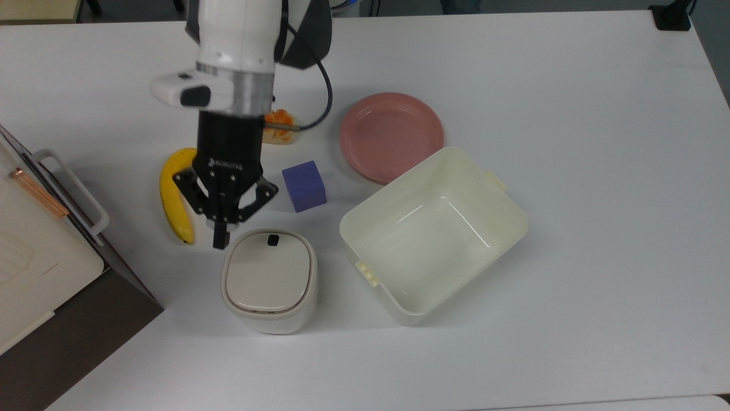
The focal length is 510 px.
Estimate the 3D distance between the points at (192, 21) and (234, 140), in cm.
14.7
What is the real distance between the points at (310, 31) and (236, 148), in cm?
18.1
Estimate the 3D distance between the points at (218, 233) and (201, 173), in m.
0.08
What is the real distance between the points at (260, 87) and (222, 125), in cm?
6.1
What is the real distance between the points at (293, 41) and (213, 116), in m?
0.15
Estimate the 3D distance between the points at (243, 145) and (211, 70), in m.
0.09
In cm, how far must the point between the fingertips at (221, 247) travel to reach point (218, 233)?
2.5
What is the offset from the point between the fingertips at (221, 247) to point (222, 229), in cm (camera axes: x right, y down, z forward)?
0.7, -2.4, -1.9
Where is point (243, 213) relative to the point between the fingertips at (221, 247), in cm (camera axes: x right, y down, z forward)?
3.6, -4.5, -2.9
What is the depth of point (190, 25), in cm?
59.3
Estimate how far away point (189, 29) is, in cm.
60.5
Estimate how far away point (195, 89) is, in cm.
53.1
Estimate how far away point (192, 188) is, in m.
0.62
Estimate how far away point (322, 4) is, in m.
0.64
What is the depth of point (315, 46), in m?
0.65
